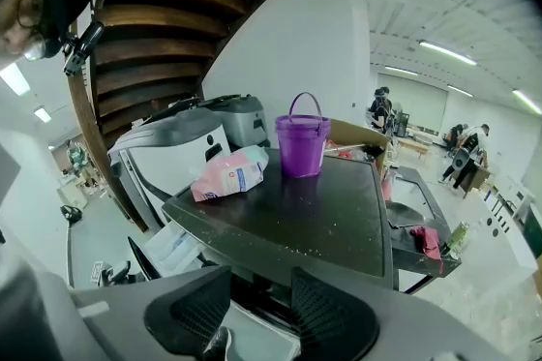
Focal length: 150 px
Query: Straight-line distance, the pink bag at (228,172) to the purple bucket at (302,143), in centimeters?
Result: 21.4 centimeters
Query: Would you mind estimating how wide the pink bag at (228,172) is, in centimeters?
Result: 10.2 centimeters
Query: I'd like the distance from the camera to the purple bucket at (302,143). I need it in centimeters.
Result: 38.1 centimeters
